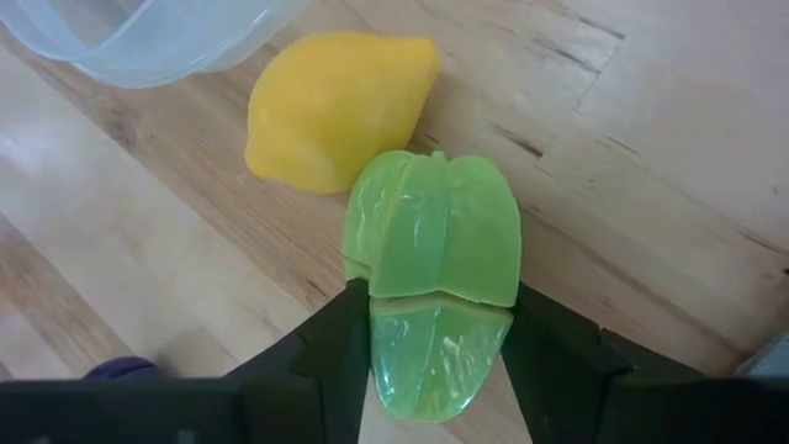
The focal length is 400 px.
**Question:** Measure the width of the small yellow toy lemon at pixel [343, 85] from the image. I need it in m. Tell me briefly.
**Answer:** I'd say 0.045 m.

**Question:** Depth estimate for the green toy vegetable at pixel [432, 247], please. I need it in m. Tell me briefly.
**Answer:** It's 0.087 m away.

